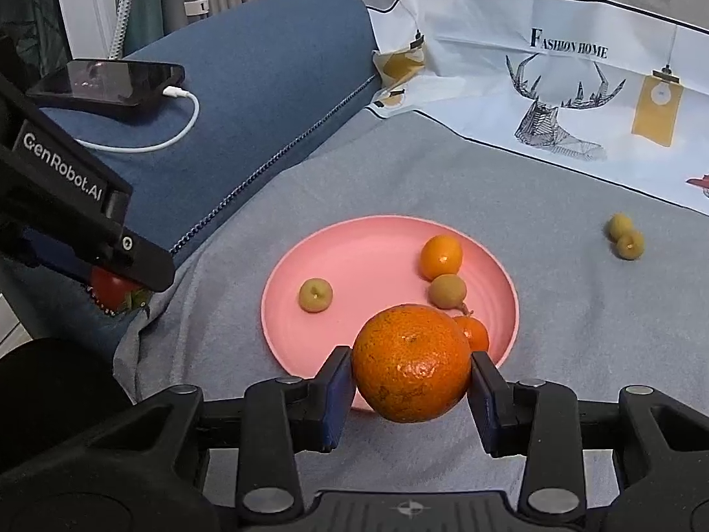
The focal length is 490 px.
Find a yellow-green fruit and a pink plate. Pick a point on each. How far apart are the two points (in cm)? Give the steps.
Yellow-green fruit: pixel (630, 246), depth ≈ 43.4 cm
Pink plate: pixel (368, 258), depth ≈ 42.4 cm
Gap across the image ≈ 24.9 cm
Depth gap = 43.4 - 42.4 = 1.0 cm
Distance = √(gap across the image² + depth gap²) = √(24.9² + 1.0²) = 24.9 cm
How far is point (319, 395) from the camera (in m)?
0.100
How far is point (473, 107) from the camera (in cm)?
64.1
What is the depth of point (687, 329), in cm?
37.3
